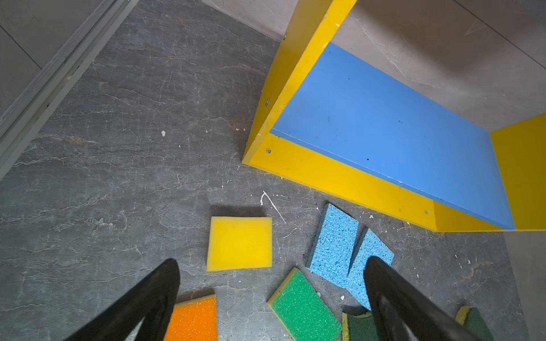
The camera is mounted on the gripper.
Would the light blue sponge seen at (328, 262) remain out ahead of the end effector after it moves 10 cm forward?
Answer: Yep
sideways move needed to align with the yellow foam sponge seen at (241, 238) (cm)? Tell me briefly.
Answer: Estimate: 4.5 cm to the left.
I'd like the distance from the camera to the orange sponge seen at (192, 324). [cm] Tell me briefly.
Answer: 25.3 cm, roughly.
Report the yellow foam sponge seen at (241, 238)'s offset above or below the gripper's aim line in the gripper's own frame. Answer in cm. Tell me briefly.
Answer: It's 14.4 cm down.
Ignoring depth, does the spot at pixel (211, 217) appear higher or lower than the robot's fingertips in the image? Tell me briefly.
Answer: The spot at pixel (211, 217) is higher in the image.
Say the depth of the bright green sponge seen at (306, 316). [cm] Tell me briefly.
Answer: 30.2 cm or so.
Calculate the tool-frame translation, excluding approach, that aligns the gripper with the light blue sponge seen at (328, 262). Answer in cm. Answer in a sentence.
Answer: Move the gripper 10.6 cm to the right and 22.1 cm down.
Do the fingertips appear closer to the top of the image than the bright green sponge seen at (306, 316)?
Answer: Yep.
